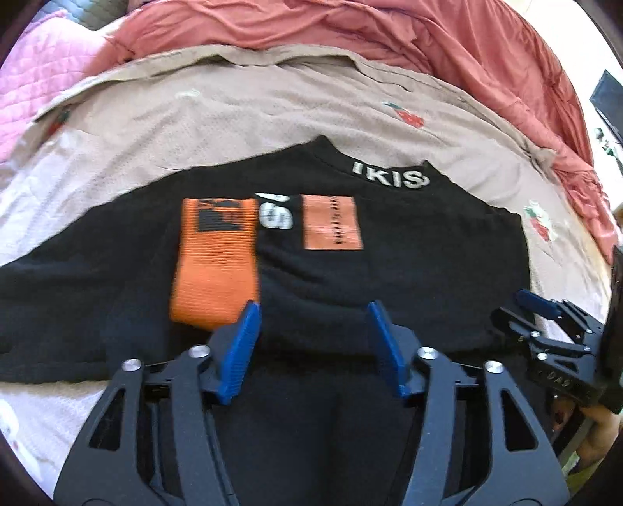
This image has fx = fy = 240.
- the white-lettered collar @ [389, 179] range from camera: 22cm
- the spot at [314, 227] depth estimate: 17cm
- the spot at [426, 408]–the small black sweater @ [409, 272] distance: 13cm
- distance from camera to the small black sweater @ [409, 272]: 17cm
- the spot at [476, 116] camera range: 37cm
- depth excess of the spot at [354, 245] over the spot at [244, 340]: 8cm
